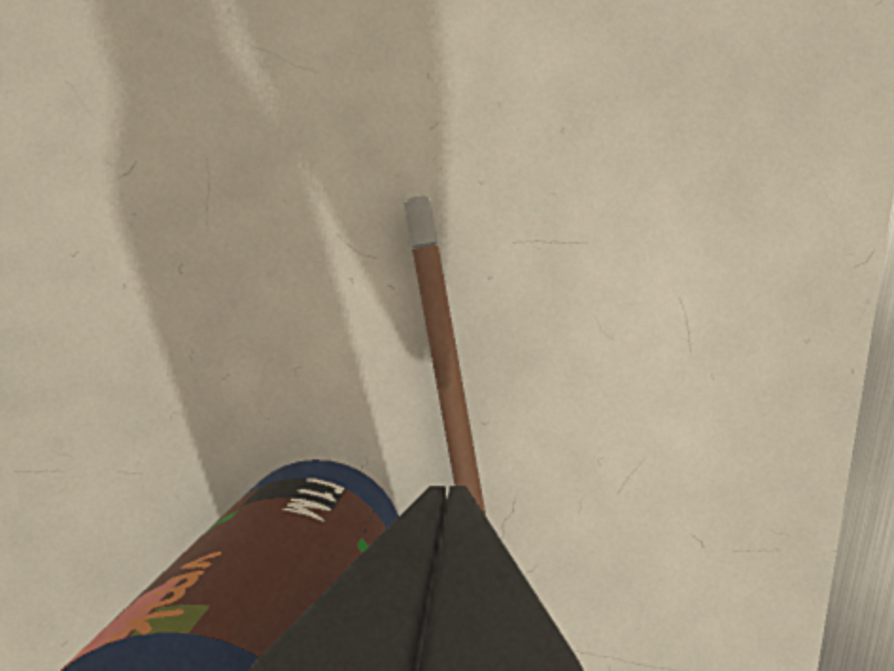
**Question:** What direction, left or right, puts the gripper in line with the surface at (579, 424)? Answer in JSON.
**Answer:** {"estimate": "right"}

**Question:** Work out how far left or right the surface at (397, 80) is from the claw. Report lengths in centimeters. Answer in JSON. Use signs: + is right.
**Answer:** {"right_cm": -1.5}

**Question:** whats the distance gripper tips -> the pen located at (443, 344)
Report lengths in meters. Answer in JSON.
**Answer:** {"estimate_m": 0.040}

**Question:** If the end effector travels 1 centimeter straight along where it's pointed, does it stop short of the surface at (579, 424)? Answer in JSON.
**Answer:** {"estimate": true}

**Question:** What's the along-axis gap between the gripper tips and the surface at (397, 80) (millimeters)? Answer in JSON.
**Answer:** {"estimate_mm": 29}

